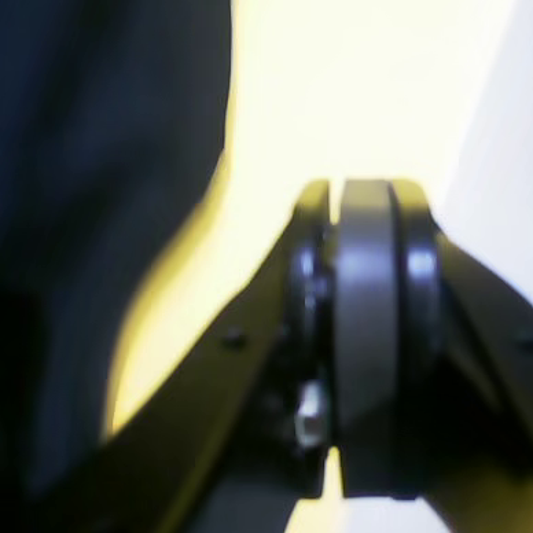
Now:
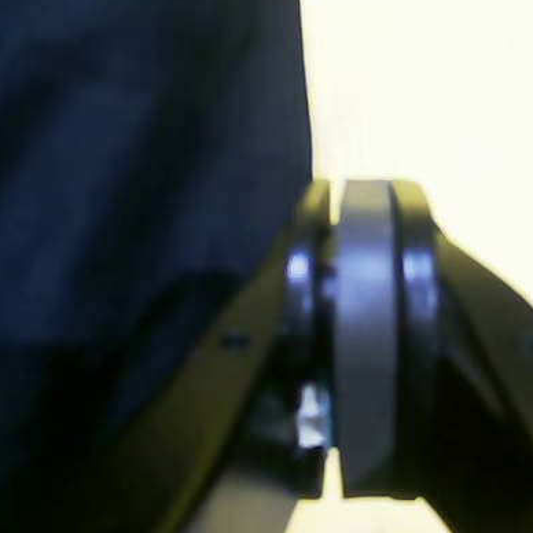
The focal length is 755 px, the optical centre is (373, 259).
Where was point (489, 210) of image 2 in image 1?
[349, 78]
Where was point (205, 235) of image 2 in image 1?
[149, 25]
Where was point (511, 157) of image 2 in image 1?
[368, 40]
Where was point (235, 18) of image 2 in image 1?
out of view
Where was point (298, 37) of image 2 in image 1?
out of view
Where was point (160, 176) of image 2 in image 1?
out of view
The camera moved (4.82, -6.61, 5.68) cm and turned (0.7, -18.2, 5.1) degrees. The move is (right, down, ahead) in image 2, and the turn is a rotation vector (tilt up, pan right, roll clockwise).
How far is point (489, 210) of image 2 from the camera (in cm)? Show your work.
Same point in image 1: (349, 78)
Lens distortion: small
Without the rotation = (349, 78) rotated by (-0.7, 18.2, -5.1) degrees = (578, 73)
Parallax in y = 73 - 210 = -137 px
Pixels from centre = 73 - 259 = -186 px
Depth = (focal length · move down - pixels from centre · move ahead) / parallax = (755 · (-6.61) - (-186) · 5.68) / (-137) = (-4990.55 - (-1056.48)) / (-137) = -3934.07 / (-137) = 28.7 cm
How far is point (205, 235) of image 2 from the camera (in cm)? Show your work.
Same point in image 1: (149, 25)
Lens distortion: small
Without the rotation = (149, 25) rotated by (-0.7, 18.2, -5.1) degrees = (377, 55)
Parallax in y = 55 - 235 = -180 px
Pixels from centre = 55 - 259 = -204 px
Depth = (focal length · move down - pixels from centre · move ahead) / parallax = (755 · (-6.61) - (-204) · 5.68) / (-180) = (-4990.55 - (-1158.72)) / (-180) = -3831.83 / (-180) = 21.3 cm
